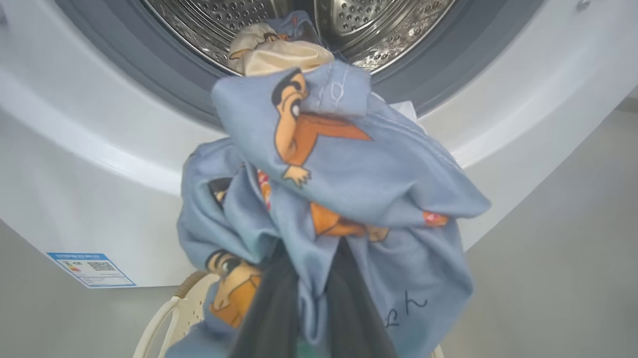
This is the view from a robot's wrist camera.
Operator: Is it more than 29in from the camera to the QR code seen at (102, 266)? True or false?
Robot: false
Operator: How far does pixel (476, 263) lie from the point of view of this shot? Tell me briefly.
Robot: Approximately 21.2in.
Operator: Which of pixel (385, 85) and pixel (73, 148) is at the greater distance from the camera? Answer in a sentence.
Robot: The farther one is pixel (385, 85).
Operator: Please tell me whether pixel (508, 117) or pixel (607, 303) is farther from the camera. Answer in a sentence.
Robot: Pixel (607, 303) sits farther back.
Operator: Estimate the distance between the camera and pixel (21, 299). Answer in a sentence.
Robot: The camera is 15.1in from pixel (21, 299).
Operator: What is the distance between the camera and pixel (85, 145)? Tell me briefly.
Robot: Maybe 8.2in.
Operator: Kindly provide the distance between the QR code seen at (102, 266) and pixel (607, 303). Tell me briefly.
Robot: Roughly 34.7in in a straight line.
